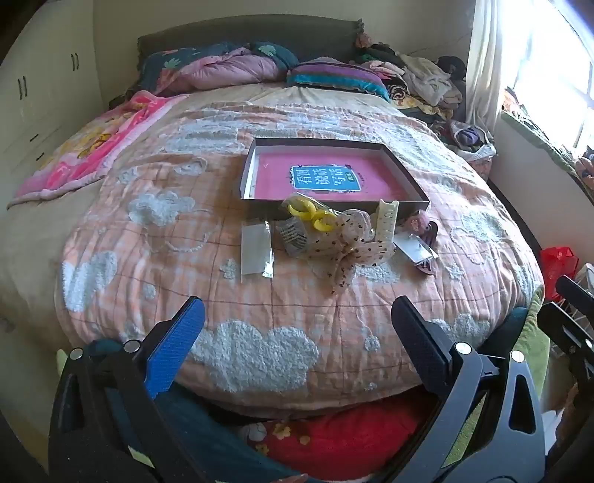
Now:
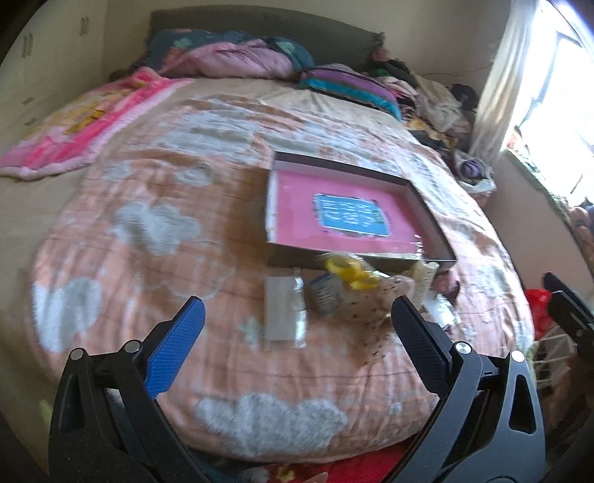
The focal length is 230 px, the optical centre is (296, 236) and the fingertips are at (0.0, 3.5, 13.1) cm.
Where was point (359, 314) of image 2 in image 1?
[322, 248]
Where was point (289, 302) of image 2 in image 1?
[259, 243]
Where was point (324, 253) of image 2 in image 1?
[284, 200]
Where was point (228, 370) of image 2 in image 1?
[210, 302]
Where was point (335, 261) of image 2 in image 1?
[294, 205]
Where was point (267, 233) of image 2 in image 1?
[241, 194]
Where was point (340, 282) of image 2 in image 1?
[302, 223]
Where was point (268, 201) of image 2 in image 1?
[245, 174]
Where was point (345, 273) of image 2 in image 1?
[305, 215]
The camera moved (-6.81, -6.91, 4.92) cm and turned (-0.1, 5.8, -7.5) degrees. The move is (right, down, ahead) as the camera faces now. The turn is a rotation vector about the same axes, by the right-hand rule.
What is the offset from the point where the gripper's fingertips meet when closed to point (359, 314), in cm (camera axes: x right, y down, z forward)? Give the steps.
Same point in image 1: (322, 248)
Lens distortion: too large to triangulate
Depth ~ 23.8 cm
Right of the camera ~ 7.1 cm
Down from the camera ~ 8.7 cm
From the fingertips = (right, down, depth) - fingertips = (7.1, 8.7, 23.8) - (0.0, 3.5, 13.1) = (7.1, 5.2, 10.7) cm
Would the fingertips close on that exact spot? no
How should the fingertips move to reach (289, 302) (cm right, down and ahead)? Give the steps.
Same point in image 1: (259, 243)
Lens distortion: small
Without the rotation = (259, 243) rotated by (0.1, -5.8, 7.5) degrees = (234, 236)
Parallax in y = 236 - 302 = -66 px
Pixels from centre = 236 - 236 = 0 px
Depth = (focal length * move down - pixels from centre * move ahead) / parallax = (230 * (-6.91) - 0 * 4.92) / (-66) = (-1589.3 - 0) / (-66) = -1589.3 / (-66) = 24.1 cm
Right of the camera ~ -0.8 cm
Down from the camera ~ 7.1 cm
From the fingertips = (right, down, depth) - fingertips = (-0.8, 7.1, 24.1) - (0.0, 3.5, 13.1) = (-0.8, 3.6, 11.0) cm
Would the fingertips close on that exact spot? no
